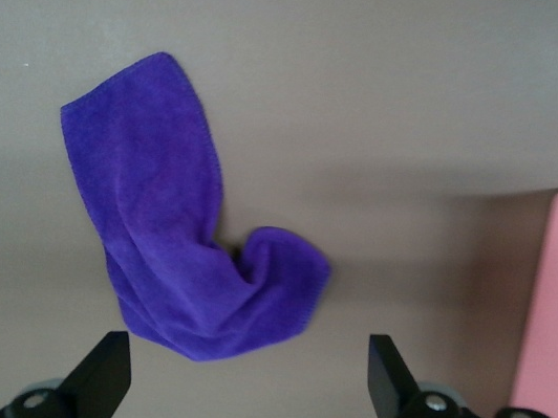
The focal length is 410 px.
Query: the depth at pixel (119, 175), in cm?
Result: Around 30.4 cm
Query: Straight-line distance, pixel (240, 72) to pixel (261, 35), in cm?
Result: Around 3.1 cm
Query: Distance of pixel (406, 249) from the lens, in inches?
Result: Around 12.8 in
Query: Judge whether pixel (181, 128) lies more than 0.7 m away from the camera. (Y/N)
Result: N
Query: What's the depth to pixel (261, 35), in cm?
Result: Around 29.0 cm
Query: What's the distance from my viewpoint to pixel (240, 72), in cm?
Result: Around 29.8 cm
